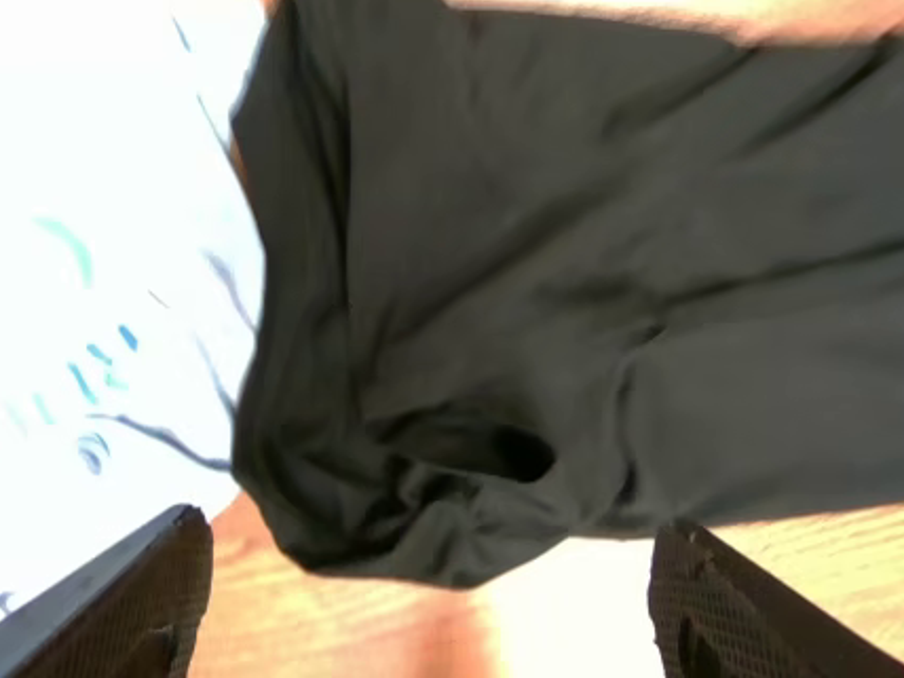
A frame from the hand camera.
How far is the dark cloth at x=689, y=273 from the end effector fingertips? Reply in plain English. The gap from the gripper tips to the dark cloth at x=689, y=273 is around 28.7cm.
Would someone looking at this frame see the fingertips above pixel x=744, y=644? Yes.
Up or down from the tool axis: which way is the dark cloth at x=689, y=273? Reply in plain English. In the tool frame, pointing straight at the dark cloth at x=689, y=273 requires the gripper to move down.
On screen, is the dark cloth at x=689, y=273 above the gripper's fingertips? Yes.
